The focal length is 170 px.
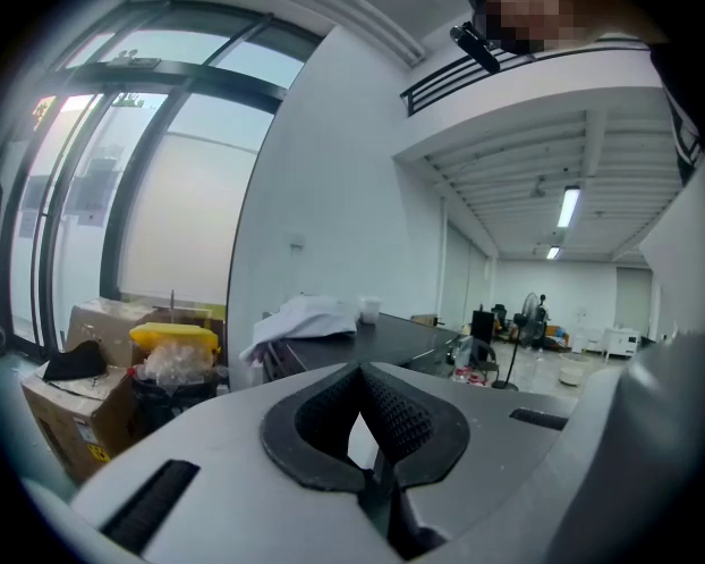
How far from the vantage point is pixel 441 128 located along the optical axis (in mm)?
1096

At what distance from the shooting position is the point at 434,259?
7.207 ft

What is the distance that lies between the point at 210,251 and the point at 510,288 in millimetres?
6919

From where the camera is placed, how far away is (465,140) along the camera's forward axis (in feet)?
4.311

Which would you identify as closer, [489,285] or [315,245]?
[315,245]

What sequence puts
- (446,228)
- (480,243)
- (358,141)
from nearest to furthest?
(358,141)
(446,228)
(480,243)

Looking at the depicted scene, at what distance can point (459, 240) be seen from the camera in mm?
3059

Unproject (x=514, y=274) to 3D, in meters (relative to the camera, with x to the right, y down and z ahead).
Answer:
(5.134, -0.220, 4.247)

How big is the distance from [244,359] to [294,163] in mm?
1239

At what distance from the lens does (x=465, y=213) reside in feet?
8.673

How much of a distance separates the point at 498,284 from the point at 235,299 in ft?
21.479

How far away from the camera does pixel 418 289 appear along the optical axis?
2.001 meters

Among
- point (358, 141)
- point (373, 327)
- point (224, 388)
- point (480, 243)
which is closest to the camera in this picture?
point (373, 327)

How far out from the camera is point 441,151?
159.3 cm

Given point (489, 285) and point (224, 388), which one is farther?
point (489, 285)

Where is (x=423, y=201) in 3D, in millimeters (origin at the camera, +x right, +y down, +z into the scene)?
(898, -1023, 1963)

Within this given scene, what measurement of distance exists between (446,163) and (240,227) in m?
2.399

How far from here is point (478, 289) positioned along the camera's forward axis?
4019 mm

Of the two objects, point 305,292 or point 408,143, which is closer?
point 305,292

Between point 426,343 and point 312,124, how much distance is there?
5.451 ft

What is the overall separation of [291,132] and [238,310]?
130.8cm

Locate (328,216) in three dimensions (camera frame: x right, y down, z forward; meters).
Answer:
(-0.186, -0.499, 1.247)

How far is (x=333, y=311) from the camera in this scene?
46.9 cm
